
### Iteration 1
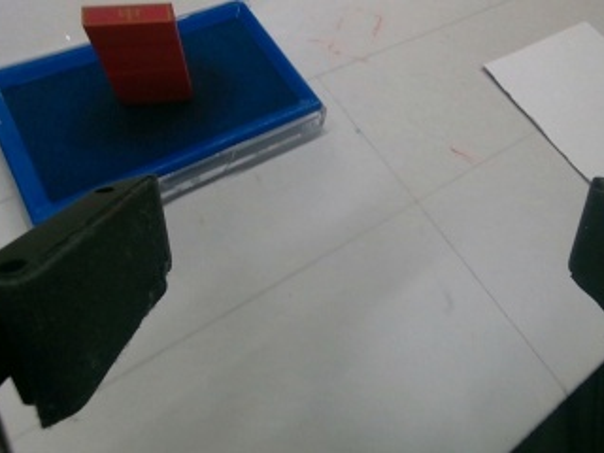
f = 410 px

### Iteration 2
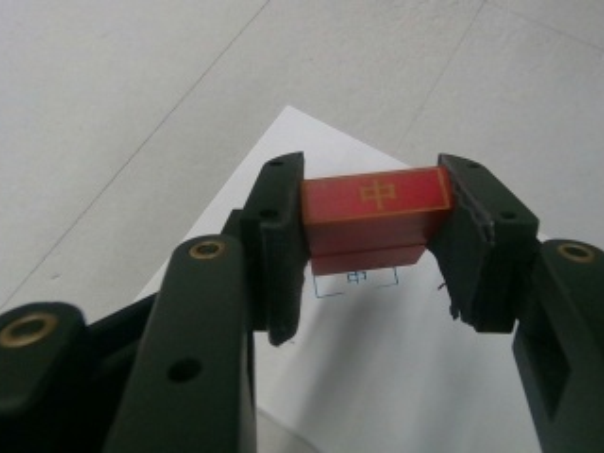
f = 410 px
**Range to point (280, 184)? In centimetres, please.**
Estimated at 9.5 cm.

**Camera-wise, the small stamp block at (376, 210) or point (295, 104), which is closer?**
Closer: the small stamp block at (376, 210)

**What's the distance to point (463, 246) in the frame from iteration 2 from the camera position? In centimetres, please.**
8.9 cm from the camera.

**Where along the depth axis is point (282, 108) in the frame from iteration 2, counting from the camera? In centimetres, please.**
Depth: 17.8 cm.

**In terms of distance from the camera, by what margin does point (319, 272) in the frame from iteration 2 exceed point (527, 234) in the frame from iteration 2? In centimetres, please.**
My estimate is 4.2 cm.

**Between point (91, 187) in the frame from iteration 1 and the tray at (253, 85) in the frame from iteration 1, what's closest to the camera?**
Point (91, 187) in the frame from iteration 1.

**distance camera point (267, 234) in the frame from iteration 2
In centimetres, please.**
It's 8.1 cm away.

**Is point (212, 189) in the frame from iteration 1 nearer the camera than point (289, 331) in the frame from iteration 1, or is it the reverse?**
It's point (289, 331) in the frame from iteration 1.

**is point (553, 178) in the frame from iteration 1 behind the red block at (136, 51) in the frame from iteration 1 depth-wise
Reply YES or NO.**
YES.

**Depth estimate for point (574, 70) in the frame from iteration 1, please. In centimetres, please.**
It's roughly 24.6 cm from the lens.

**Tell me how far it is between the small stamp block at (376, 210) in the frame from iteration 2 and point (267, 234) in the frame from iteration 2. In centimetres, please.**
Somewhere around 2.9 cm.

